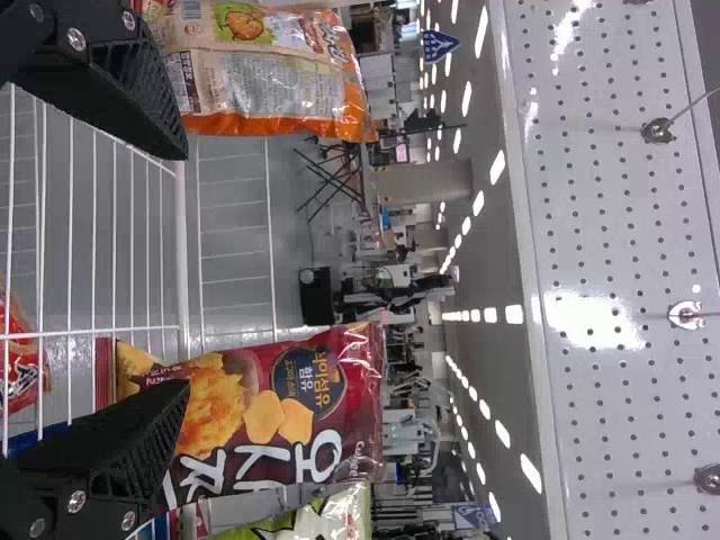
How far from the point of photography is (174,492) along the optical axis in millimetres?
335

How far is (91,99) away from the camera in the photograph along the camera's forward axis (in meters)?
0.116

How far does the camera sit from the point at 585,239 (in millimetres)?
418

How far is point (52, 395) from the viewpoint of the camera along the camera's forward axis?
29.2 centimetres

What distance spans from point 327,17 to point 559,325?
396 mm

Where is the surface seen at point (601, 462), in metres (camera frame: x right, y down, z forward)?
(0.212, 0.176, 0.394)

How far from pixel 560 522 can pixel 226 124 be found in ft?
1.531

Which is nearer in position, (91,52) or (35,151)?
(91,52)

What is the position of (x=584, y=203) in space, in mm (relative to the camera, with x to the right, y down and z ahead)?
(209, -62, 421)

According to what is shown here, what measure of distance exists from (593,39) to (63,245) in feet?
1.661

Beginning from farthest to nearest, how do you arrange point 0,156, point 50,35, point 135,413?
1. point 0,156
2. point 135,413
3. point 50,35

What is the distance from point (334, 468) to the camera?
0.396m

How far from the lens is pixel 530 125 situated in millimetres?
434

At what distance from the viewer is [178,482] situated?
33.3 centimetres

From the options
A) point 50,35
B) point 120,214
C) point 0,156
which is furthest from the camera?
point 120,214

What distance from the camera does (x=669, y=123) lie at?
1.353ft

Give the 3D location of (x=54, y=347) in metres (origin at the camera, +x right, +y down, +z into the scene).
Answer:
(-0.211, 0.054, 0.299)

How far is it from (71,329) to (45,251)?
0.058 meters

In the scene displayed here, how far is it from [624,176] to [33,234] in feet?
1.606

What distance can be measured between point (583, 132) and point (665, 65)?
0.328ft

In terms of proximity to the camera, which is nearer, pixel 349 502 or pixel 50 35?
pixel 50 35

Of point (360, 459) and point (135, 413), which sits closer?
point (135, 413)

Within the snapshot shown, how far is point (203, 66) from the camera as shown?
1.267 feet
